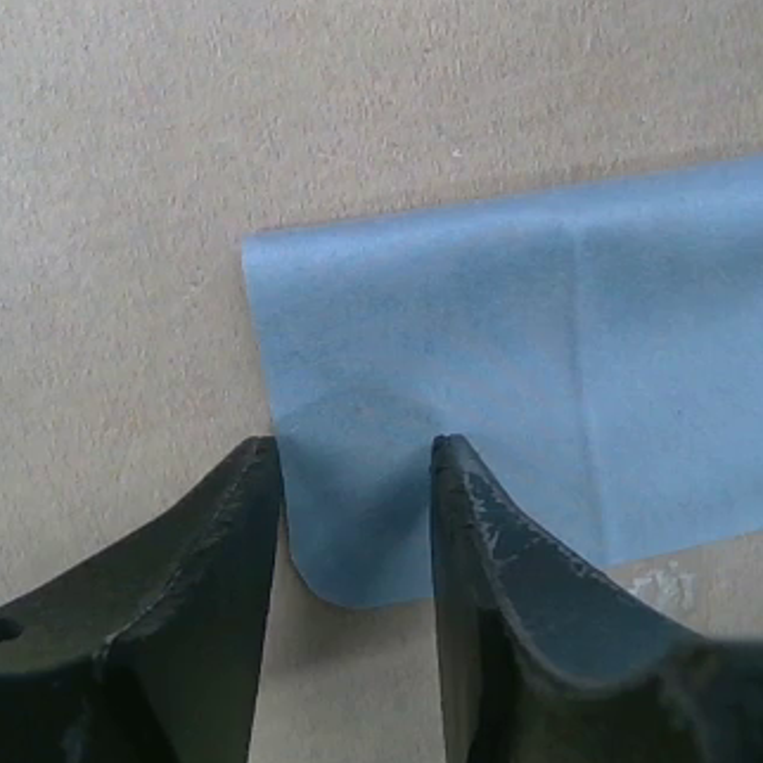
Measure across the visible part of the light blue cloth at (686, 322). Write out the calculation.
Actual size ≈ 6.6 cm
Edges: (660, 174), (725, 536)
Apparent size = √((725 − 660)² + (536 − 174)²) = 368 px
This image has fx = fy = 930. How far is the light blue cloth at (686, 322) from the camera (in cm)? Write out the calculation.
Distance = focal length × actual size / apparent size = 930 × 6.6 / 368 = 16.7 cm
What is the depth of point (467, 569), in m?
0.094
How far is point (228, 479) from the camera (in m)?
0.120
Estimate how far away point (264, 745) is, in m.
0.161
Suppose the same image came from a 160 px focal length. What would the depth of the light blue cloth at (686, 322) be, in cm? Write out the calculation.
Distance = focal length × actual size / apparent size = 160 × 6.6 / 368 = 2.9 cm
